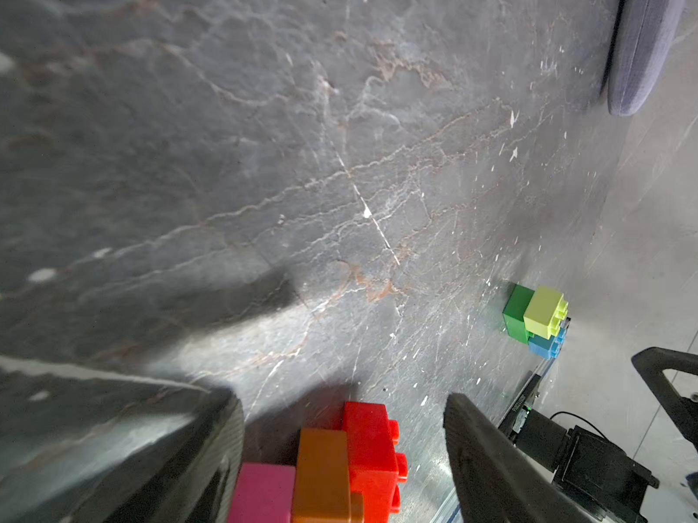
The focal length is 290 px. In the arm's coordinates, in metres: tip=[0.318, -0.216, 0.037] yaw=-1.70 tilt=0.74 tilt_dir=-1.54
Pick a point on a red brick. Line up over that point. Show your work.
Red brick: at (373, 452)
Where the gripper would land: (301, 374)
Offset right in the image ≈ 0.016 m
Offset up in the image ≈ -0.030 m
Image right, in the arm's axes = (cos(yaw), sin(yaw)) = (cos(-1.70), sin(-1.70)) = (-0.129, -0.992)
Image up, in the arm's axes = (-sin(yaw), cos(yaw)) = (0.992, -0.129)
Move = offset right · image right + offset up · image up = 0.016 · (-0.129, -0.992) + (-0.030) · (0.992, -0.129) = (-0.032, -0.012) m
New position = tip + move = (0.318, -0.216) + (-0.032, -0.012) = (0.286, -0.228) m
Length of the move = √((-0.032)² + (-0.012)²) = 0.034 m
Lined up before the move (within 0.02 m)? 0.034 ≥ 0.02, so no
